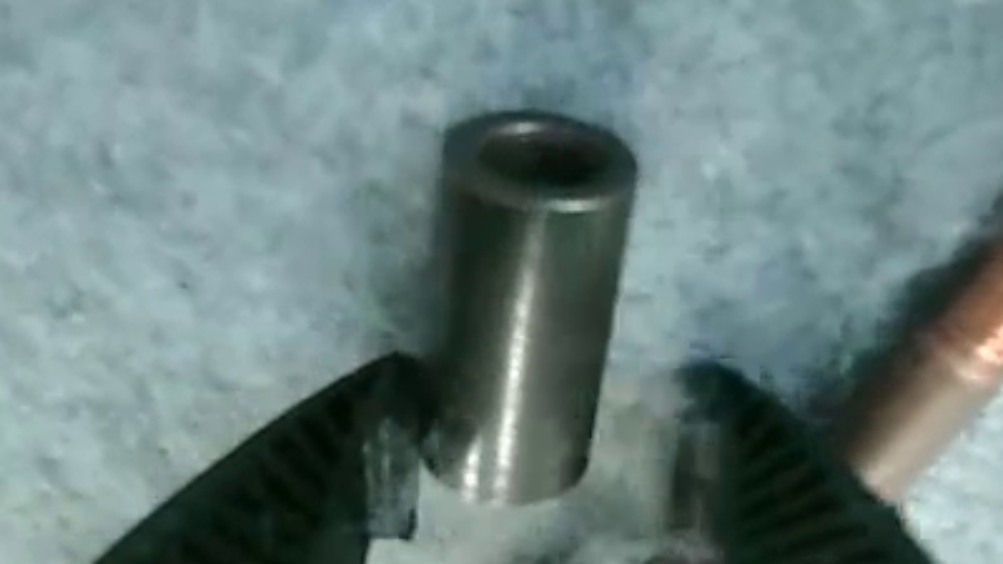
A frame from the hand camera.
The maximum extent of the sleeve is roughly 4 centimeters.
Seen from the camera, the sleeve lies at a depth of 10 centimeters.
